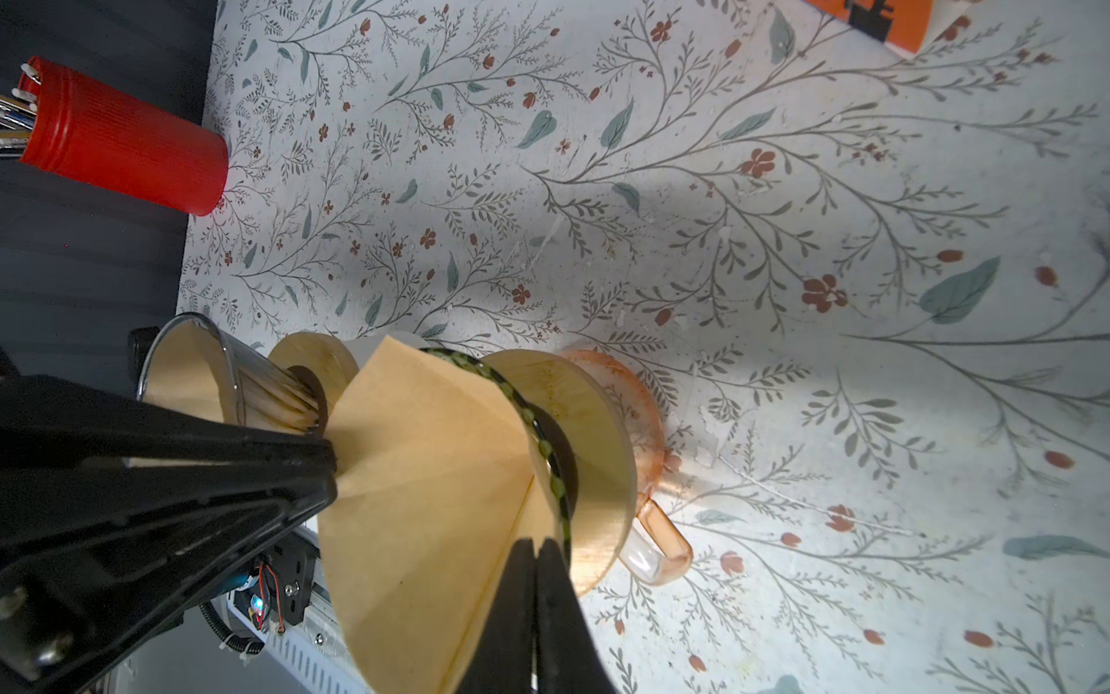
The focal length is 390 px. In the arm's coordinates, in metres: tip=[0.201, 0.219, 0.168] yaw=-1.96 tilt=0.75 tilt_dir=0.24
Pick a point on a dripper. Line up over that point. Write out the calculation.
Dripper: at (591, 434)
Spot straight below the gripper: (607, 500)
Gap right in the image ≈ -0.006 m
Gap up in the image ≈ 0.022 m
Image right, in the arm's axes = (cos(yaw), sin(yaw)) = (cos(-1.96), sin(-1.96)) = (-0.379, -0.925)
Image up, in the arm's axes = (-sin(yaw), cos(yaw)) = (0.925, -0.379)
Move = gap right · image right + gap up · image up = -0.006 · (-0.379, -0.925) + 0.022 · (0.925, -0.379) = (0.023, -0.003) m
Target = tip + move = (0.201, 0.219) + (0.023, -0.003) = (0.224, 0.216) m
Length of the move = √(0.023² + (-0.003)²) = 0.023 m
Lined up already (within 0.02 m)? 0.023 ≥ 0.02, so no
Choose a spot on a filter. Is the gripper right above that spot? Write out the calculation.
Filter: at (432, 469)
Spot straight below the gripper: (607, 500)
Gap right in the image ≈ -0.049 m
Gap up in the image ≈ 0.014 m
Image right, in the arm's axes = (cos(yaw), sin(yaw)) = (cos(-1.96), sin(-1.96)) = (-0.379, -0.925)
Image up, in the arm's axes = (-sin(yaw), cos(yaw)) = (0.925, -0.379)
Move = gap right · image right + gap up · image up = -0.049 · (-0.379, -0.925) + 0.014 · (0.925, -0.379) = (0.032, 0.040) m
Target = tip + move = (0.201, 0.219) + (0.032, 0.040) = (0.233, 0.259) m
Length of the move = √(0.032² + 0.040²) = 0.051 m
Lined up (within 0.02 m)? 0.051 ≥ 0.02, so no
